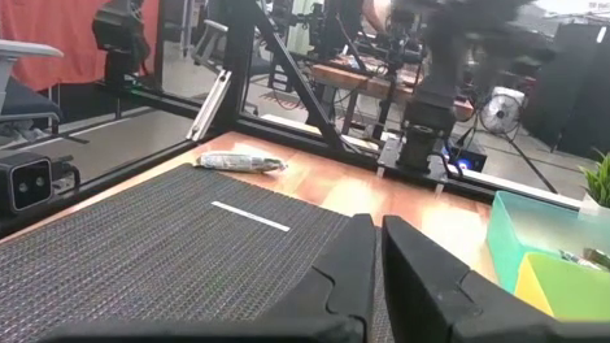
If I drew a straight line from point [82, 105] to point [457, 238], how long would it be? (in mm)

2743 mm

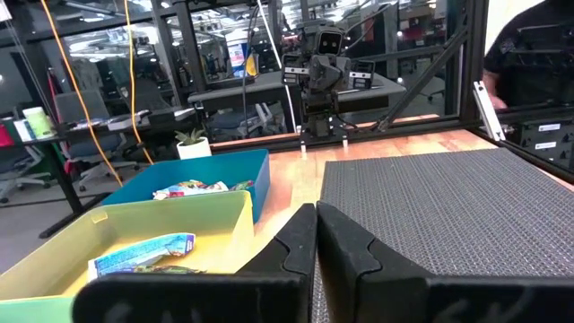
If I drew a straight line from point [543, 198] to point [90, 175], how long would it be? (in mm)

4210 mm

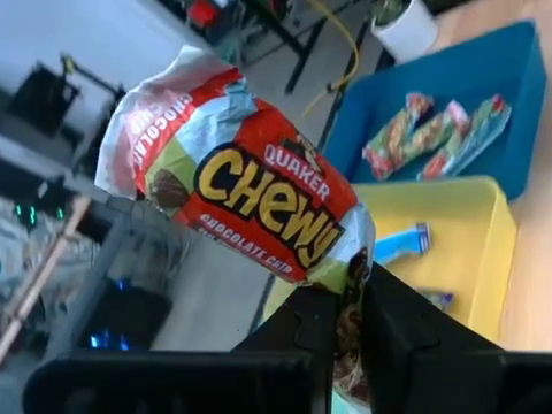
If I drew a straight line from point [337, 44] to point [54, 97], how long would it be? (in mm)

2213 mm

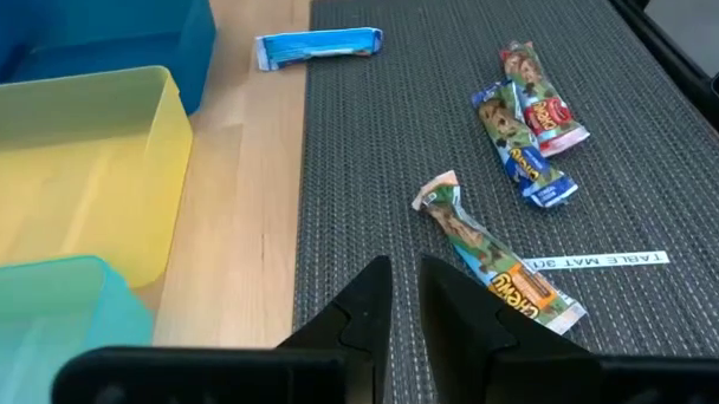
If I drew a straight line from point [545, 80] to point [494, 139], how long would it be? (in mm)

87 mm

